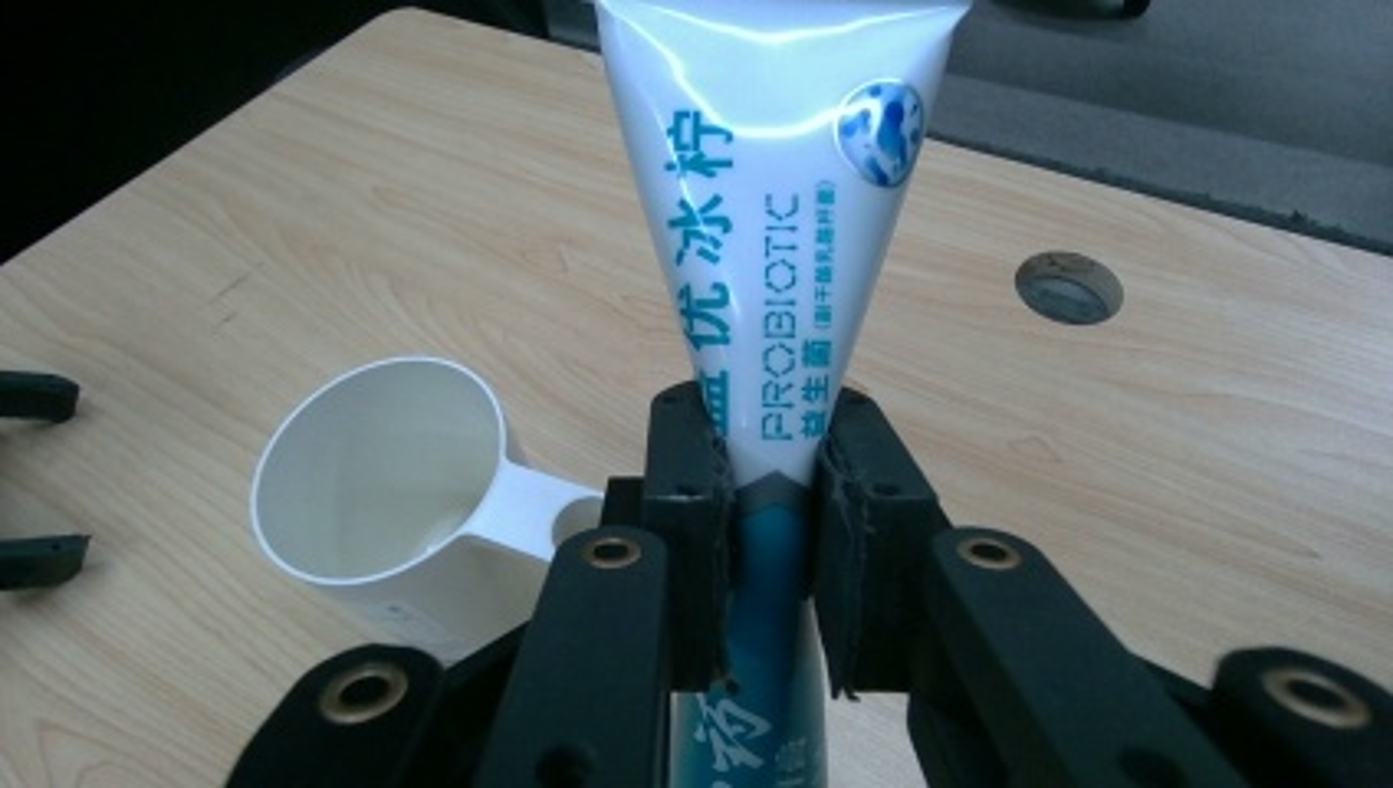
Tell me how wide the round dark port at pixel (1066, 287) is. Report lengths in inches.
Looks like 1.9 in.
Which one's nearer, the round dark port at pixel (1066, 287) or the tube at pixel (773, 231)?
The closer one is the tube.
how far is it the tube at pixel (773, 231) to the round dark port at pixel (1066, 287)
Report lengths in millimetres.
About 328 mm, straight-line.
